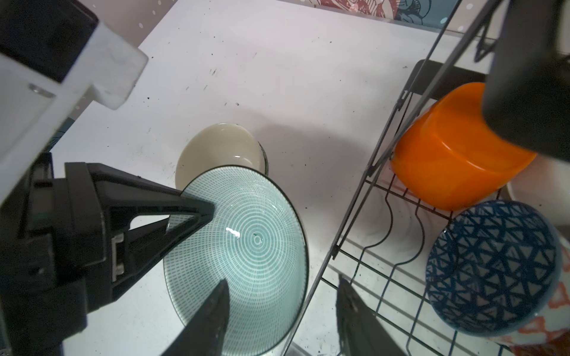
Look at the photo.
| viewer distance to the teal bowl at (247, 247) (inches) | 6.8 |
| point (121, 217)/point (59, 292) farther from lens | point (121, 217) |
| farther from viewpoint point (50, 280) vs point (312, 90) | point (312, 90) |
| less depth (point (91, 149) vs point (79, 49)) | point (79, 49) |
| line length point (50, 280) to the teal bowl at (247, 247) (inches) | 4.5 |
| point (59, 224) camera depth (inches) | 3.2 |
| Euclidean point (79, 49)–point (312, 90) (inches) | 12.4 |
